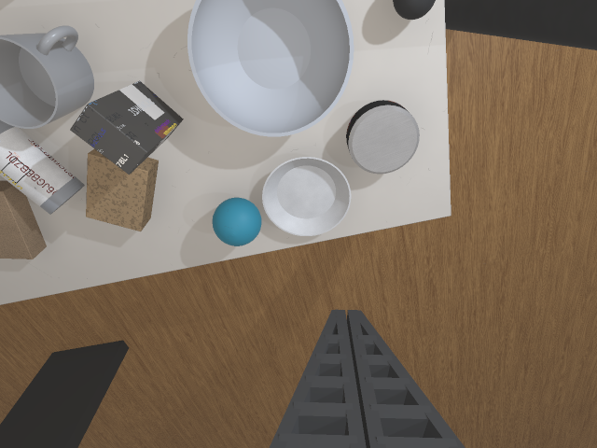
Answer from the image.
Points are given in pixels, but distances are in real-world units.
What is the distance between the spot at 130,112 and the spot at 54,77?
approximately 0.079 metres

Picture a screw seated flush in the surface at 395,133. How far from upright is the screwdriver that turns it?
approximately 0°

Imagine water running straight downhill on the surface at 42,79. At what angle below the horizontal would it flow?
approximately 0°

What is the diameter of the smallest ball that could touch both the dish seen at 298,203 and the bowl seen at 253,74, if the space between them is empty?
approximately 0.047 metres

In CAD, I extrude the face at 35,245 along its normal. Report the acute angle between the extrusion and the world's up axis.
approximately 90°

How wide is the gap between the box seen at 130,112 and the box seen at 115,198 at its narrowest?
approximately 0.036 metres

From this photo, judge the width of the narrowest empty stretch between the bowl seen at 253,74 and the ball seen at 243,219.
approximately 0.101 metres

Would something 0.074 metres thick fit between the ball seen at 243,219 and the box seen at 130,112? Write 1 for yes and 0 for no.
1

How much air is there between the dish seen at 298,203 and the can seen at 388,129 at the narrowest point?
approximately 0.022 metres

